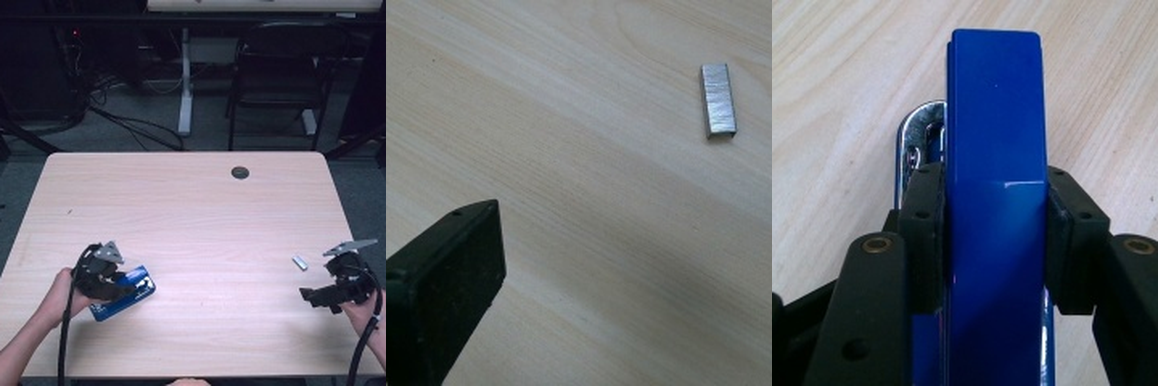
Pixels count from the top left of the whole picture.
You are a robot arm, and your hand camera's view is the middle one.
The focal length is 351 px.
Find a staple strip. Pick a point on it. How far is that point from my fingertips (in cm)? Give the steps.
Where the fingertips would meet: pixel (657, 212), depth: about 11.2 cm
Staple strip: pixel (718, 100), depth: about 16.3 cm
Forward = object depth - fingertip depth = 16.3 - 11.2 = 5.1 cm
Right of the fingertips: about 3.2 cm
Down from the fingertips: about -4.9 cm
Distance = sqrt(forward^2 + right^2 + down^2) = sqrt(5.1^2 + 3.2^2 + (-4.9)^2) = 7.8 cm
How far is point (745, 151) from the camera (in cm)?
16.4
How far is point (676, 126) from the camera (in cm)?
16.8
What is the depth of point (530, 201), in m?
0.162
